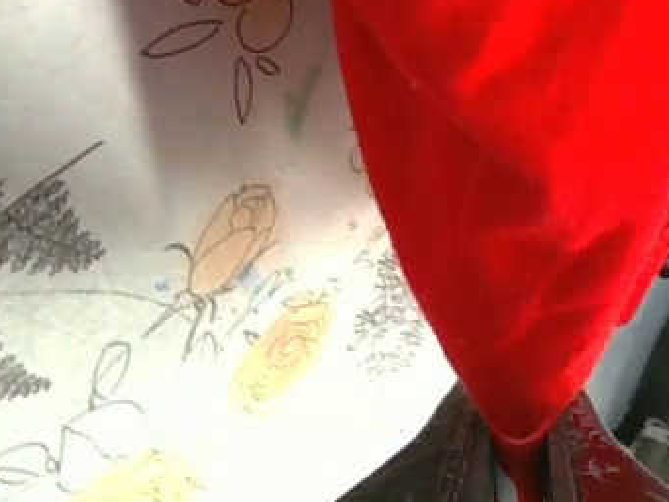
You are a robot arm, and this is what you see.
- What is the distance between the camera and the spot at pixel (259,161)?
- Approximately 13.0 centimeters.
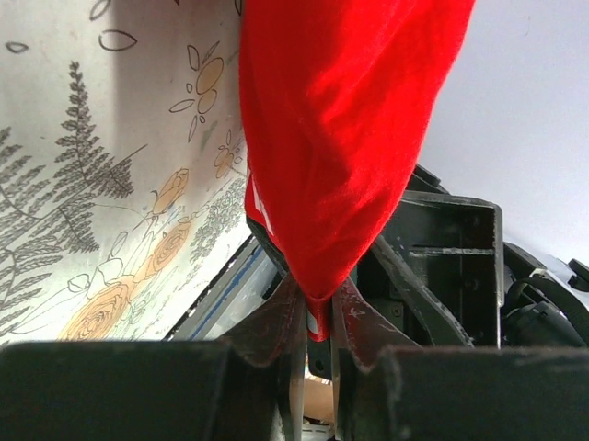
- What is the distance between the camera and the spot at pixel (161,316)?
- Approximately 22.9 centimeters.
